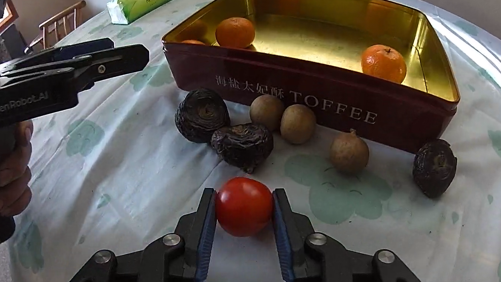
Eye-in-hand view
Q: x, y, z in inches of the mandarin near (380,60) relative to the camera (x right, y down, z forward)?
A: 4.4, -2.4, 6.3
